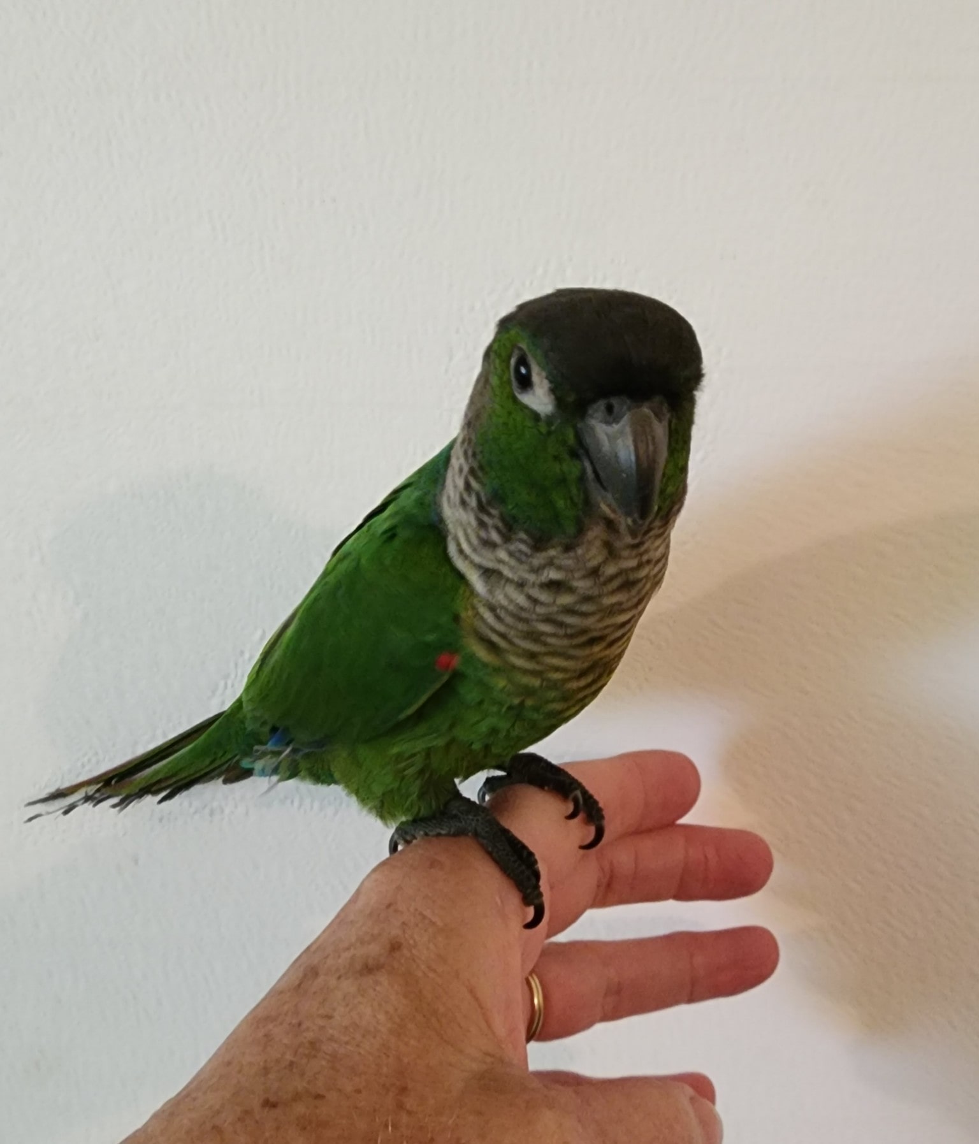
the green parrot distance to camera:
27.1 centimeters
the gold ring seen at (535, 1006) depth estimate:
32.1 centimeters
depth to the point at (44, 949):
38.9 centimeters
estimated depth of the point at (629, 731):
35.1 centimeters
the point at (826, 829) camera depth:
34.0 centimeters
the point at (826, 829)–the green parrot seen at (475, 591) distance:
14.4 centimeters
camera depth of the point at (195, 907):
38.2 centimeters
